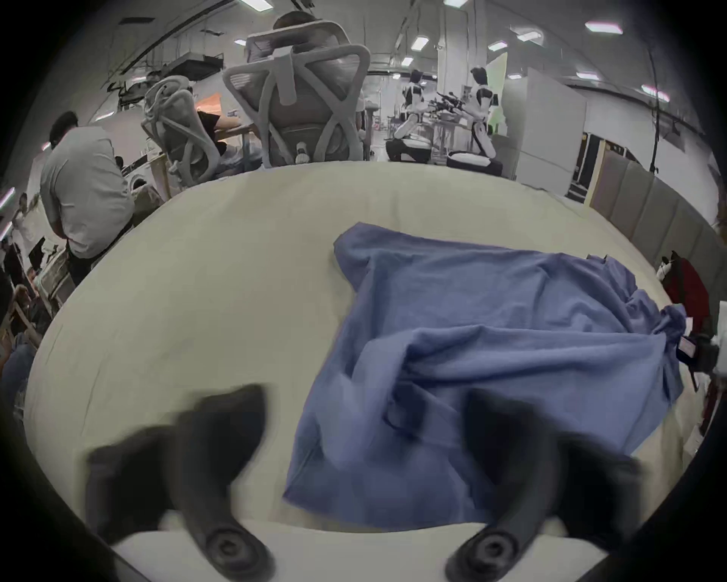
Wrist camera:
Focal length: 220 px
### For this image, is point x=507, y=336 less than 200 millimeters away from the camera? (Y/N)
Y

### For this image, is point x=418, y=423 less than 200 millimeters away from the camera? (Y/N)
Y

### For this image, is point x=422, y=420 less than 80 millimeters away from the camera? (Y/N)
N

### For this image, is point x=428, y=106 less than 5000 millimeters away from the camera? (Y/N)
Y

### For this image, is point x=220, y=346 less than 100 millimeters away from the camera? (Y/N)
N

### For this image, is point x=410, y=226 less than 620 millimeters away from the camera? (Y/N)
Y

